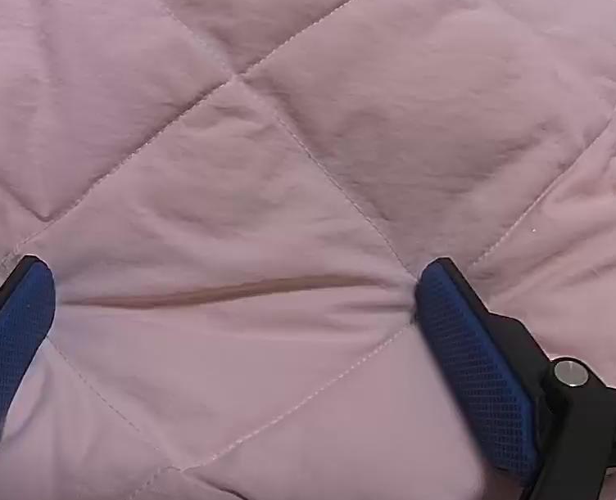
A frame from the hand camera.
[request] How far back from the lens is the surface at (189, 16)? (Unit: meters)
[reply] 0.115 m.
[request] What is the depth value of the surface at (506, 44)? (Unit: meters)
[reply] 0.131 m.
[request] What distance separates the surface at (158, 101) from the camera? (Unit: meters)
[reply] 0.109 m.
